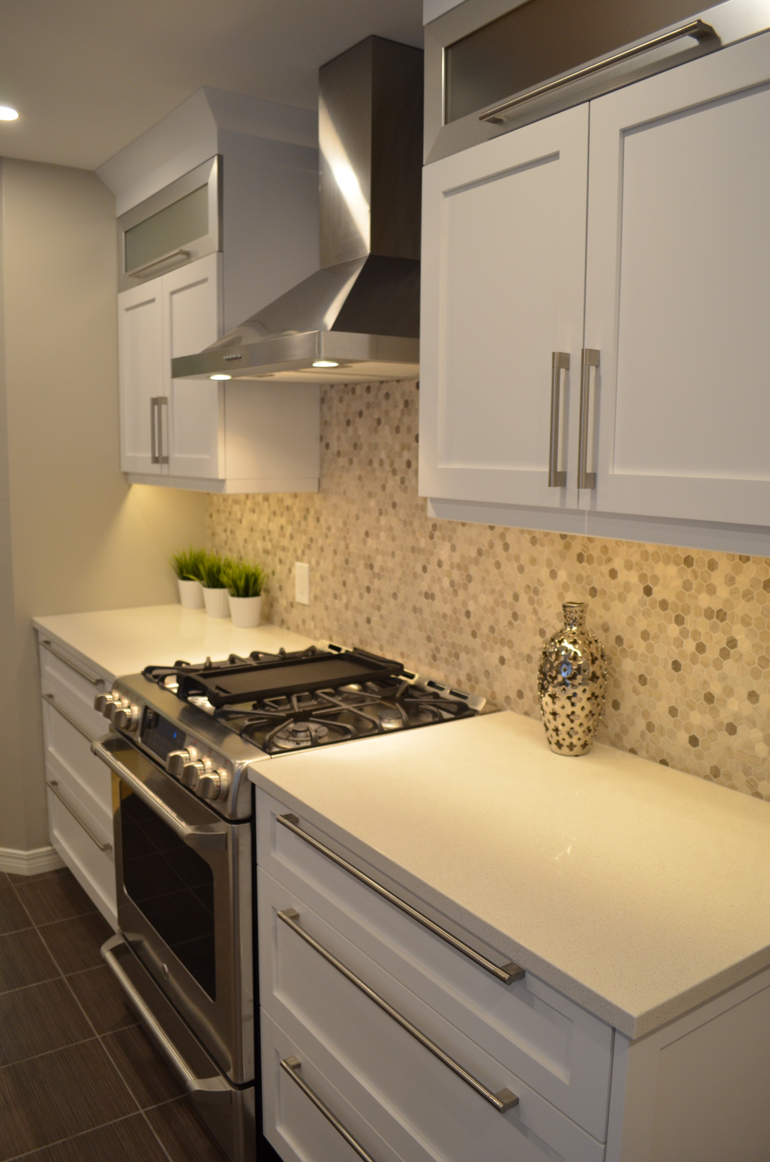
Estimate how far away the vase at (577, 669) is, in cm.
170.8
